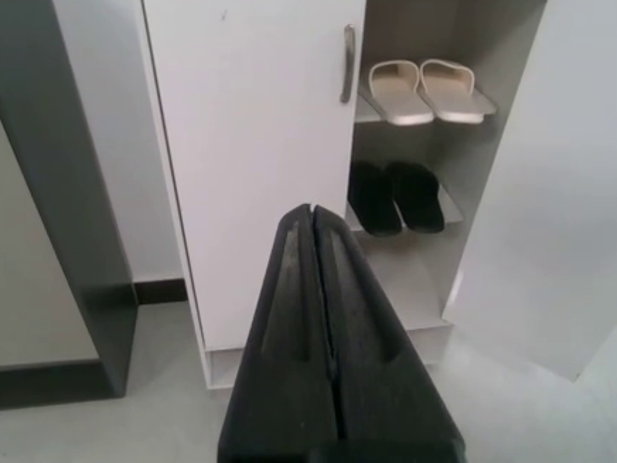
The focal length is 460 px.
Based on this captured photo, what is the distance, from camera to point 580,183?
0.624m

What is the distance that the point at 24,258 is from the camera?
62.0 cm

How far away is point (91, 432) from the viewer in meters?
0.813

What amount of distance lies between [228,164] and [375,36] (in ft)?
1.240

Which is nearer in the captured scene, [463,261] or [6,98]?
[6,98]

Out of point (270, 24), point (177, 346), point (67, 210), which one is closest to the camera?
point (270, 24)

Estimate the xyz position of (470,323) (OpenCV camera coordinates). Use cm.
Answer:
(28.6, 16.4, 84.1)

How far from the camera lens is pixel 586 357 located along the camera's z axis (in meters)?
0.750

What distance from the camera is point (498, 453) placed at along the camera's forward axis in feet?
2.773

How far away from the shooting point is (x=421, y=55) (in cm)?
81.6

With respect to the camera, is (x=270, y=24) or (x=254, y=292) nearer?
(x=270, y=24)

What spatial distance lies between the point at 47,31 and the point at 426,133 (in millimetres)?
666

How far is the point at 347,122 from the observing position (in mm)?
580

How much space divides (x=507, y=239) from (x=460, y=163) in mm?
149

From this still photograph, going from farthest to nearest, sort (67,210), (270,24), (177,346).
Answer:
(177,346) → (67,210) → (270,24)

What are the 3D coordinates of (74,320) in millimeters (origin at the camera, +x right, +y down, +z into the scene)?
(-376, 143, 711)

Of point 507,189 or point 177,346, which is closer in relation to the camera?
point 507,189

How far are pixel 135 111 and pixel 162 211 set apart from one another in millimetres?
218

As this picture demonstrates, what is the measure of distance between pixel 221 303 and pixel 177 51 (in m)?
0.404

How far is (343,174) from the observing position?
2.055ft

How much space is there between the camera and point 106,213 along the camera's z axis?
2.853ft

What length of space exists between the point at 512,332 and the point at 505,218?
8.59 inches

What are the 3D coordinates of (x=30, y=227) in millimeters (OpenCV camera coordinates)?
(-372, -6, 591)
